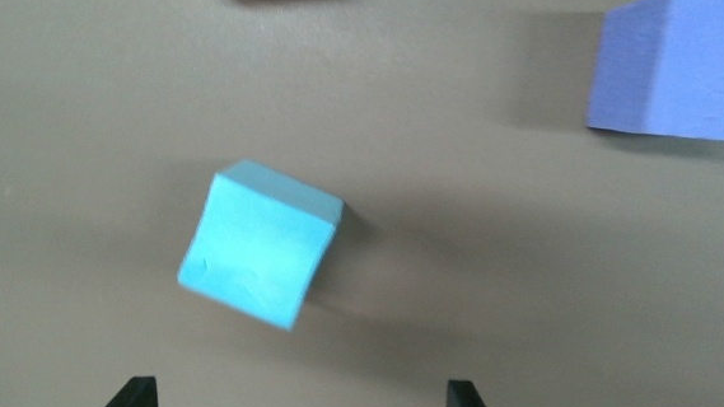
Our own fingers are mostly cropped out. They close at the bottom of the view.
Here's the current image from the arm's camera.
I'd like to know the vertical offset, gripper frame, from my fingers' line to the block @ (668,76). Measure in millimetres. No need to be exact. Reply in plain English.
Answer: 111 millimeters up.
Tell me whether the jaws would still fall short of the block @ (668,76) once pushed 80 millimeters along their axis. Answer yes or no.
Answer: No
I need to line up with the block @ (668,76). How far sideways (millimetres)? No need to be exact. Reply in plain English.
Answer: Should be 150 millimeters right.
